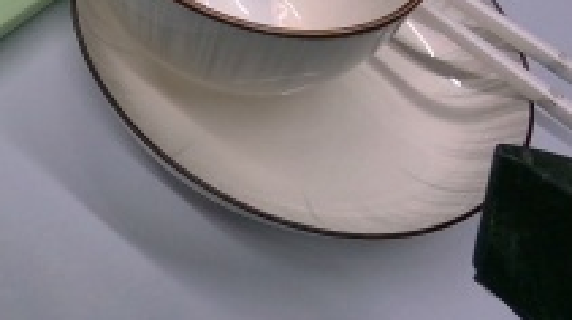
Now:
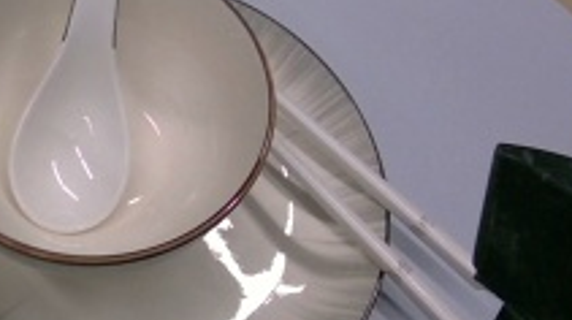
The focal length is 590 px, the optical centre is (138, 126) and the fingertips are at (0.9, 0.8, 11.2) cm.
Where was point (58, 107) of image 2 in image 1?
out of view
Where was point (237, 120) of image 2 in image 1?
out of view
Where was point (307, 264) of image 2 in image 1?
[446, 116]
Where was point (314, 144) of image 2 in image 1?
[453, 1]
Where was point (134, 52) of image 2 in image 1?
out of view
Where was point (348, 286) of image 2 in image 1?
[492, 124]
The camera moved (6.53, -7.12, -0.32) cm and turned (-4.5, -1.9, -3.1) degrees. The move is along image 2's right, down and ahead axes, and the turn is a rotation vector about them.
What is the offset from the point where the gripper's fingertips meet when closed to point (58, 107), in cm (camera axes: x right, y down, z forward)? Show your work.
In image 1: out of view, so can't triangulate
Depth ≈ 21.6 cm
Right of the camera = (x - centre x) × depth / focal length = (58 - 138) × 21.6 / 590 = -2.9 cm
Down from the camera = (y - centre y) × depth / focal length = (107 - 126) × 21.6 / 590 = -0.7 cm
Offset = (right, down, depth) - fingertips = (-2.9, -0.7, 21.6) - (0.9, 0.8, 11.2) = (-3.8, -1.5, 10.4) cm
Between the fingers? no
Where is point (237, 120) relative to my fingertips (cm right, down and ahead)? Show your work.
In image 1: out of view, so can't triangulate
Depth ≈ 20.6 cm
Right of the camera = (x - centre x) × depth / focal length = (237 - 138) × 20.6 / 590 = 3.5 cm
Down from the camera = (y - centre y) × depth / focal length = (120 - 126) × 20.6 / 590 = -0.2 cm
Offset = (right, down, depth) - fingertips = (3.5, -0.2, 20.6) - (0.9, 0.8, 11.2) = (2.6, -1.0, 9.4) cm
Between the fingers? no
